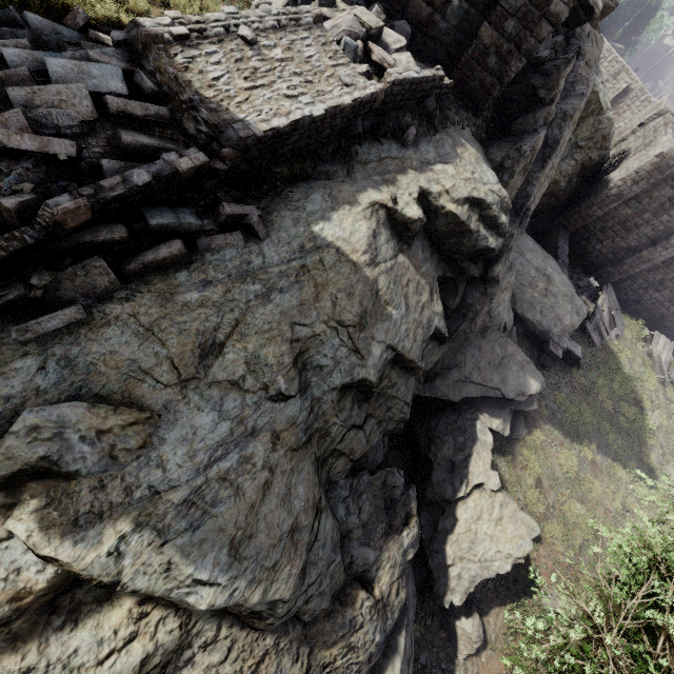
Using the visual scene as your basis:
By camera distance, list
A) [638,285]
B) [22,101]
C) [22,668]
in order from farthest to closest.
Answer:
[638,285] → [22,101] → [22,668]

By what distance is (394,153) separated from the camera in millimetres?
6977

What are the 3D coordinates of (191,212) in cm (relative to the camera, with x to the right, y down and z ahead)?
(-183, -157, 423)

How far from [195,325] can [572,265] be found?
26796mm

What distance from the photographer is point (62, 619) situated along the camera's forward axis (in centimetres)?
322

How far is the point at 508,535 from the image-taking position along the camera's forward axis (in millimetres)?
9047

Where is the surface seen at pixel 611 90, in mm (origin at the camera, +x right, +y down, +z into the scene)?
(26711, -24045, 32812)

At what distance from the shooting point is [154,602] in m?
3.60

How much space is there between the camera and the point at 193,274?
421cm

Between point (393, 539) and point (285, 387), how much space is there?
4.04 m

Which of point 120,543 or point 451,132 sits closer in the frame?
point 120,543

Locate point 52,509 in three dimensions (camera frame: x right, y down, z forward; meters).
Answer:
(-2.49, 1.51, 2.95)

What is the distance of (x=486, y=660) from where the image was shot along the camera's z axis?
9.55 meters

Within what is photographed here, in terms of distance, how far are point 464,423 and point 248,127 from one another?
32.7 feet

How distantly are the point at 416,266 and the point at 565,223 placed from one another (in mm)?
20592

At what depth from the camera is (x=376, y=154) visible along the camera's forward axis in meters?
6.75

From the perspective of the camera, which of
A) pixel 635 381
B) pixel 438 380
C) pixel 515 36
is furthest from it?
pixel 635 381

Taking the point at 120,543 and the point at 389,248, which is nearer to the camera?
the point at 120,543

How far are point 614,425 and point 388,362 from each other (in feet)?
60.9

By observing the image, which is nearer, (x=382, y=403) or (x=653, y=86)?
(x=382, y=403)

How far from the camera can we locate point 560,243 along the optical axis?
20891 millimetres

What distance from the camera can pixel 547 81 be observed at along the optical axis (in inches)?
378

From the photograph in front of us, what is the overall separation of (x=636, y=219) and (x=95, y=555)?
92.3ft
